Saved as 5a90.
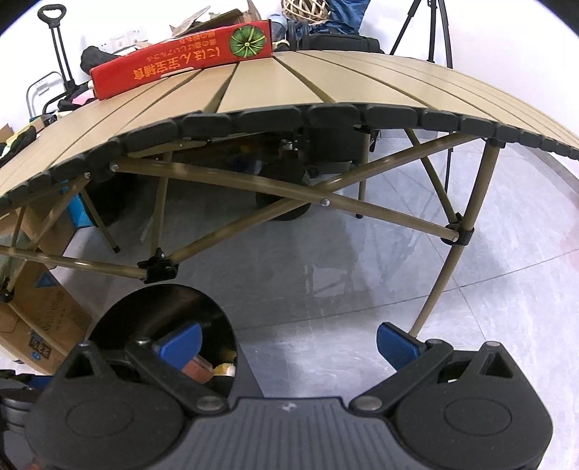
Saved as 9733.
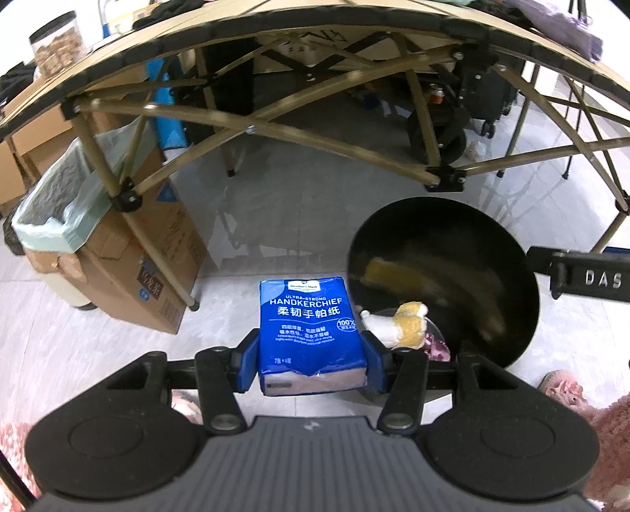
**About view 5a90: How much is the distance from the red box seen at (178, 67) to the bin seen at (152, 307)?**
approx. 0.401 m

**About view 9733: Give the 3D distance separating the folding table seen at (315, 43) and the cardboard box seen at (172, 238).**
approx. 0.519 m

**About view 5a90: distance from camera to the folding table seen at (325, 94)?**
approx. 0.130 m

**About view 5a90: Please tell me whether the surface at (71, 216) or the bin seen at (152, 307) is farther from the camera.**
the surface at (71, 216)

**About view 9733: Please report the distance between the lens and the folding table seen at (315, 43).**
approx. 0.517 m

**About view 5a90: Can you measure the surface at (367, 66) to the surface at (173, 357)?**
approx. 0.330 m

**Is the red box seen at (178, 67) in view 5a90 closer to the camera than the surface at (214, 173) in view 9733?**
yes

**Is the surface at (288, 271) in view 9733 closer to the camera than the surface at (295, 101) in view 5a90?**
no

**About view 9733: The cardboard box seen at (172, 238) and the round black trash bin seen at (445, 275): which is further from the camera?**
the cardboard box

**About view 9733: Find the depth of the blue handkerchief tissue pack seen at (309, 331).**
approx. 0.139 m

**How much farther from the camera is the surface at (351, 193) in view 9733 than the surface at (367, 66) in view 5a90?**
0.511 m

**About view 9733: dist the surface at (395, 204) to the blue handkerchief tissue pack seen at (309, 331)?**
approx. 0.241 m

